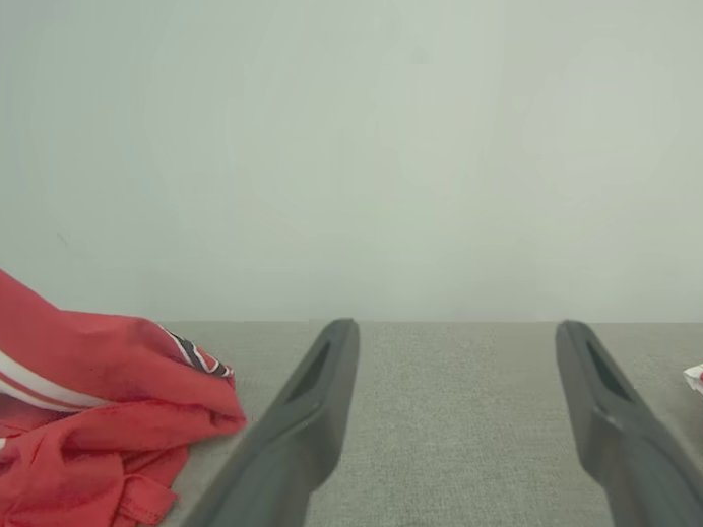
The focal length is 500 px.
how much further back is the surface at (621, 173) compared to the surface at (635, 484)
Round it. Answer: ~52 cm
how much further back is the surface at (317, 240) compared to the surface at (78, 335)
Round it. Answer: ~37 cm
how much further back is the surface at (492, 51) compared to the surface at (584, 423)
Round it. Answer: ~48 cm
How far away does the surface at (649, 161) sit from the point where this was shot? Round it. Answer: ~58 cm
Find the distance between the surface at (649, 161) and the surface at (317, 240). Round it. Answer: ~43 cm
